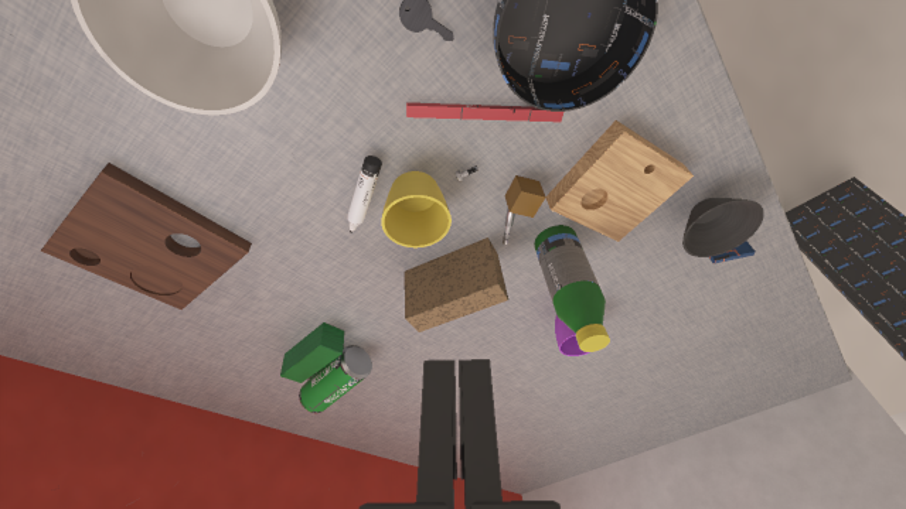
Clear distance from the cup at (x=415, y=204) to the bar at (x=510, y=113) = 58 millimetres
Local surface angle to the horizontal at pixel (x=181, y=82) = 70°
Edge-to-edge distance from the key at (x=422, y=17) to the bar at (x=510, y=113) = 54 millimetres
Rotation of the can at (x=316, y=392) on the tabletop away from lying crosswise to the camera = 49°
